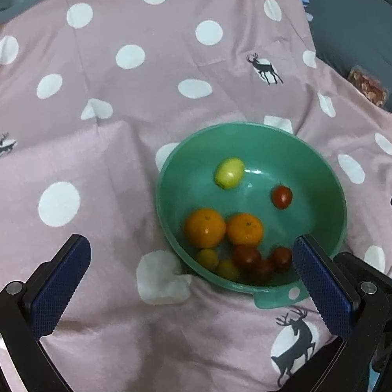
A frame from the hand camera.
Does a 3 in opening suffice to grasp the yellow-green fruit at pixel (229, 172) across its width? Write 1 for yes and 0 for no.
1
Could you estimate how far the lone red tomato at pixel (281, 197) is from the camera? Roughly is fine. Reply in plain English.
The depth is 12 in.
